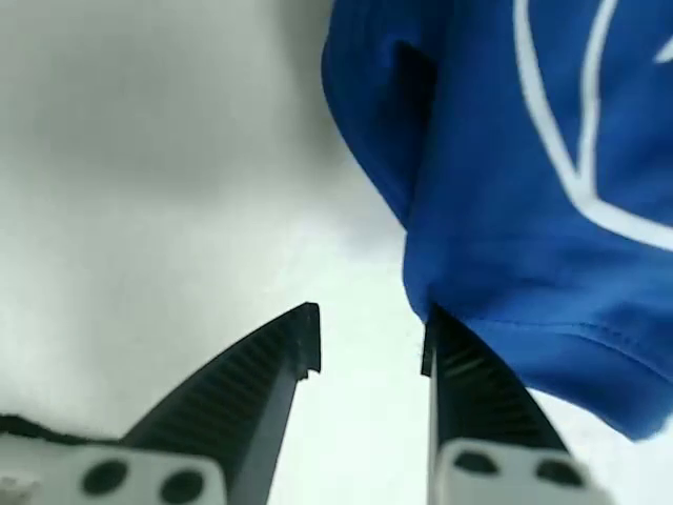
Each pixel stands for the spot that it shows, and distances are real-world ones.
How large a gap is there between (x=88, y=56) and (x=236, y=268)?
76 millimetres

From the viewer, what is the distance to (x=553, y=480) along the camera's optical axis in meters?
0.072

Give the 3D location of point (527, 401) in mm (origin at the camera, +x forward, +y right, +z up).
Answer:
(93, 35, -29)

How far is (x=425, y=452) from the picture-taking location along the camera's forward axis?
199mm

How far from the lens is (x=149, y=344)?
177 mm

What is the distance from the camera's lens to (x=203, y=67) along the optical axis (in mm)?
136

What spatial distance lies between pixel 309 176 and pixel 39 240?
0.093 meters

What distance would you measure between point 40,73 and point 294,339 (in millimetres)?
107

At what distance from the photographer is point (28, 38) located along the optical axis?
13.3 centimetres

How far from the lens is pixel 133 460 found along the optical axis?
0.242 feet

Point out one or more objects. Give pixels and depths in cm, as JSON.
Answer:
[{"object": "table", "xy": [138, 189], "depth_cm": 15.2}]

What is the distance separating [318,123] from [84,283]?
0.324 feet

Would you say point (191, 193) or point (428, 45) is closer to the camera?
point (428, 45)

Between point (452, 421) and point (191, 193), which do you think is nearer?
point (452, 421)

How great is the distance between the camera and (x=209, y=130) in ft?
0.473

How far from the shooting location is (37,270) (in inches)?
6.43

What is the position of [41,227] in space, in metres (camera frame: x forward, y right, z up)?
(0.157, -0.100, 0.008)

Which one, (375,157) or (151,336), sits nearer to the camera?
(375,157)
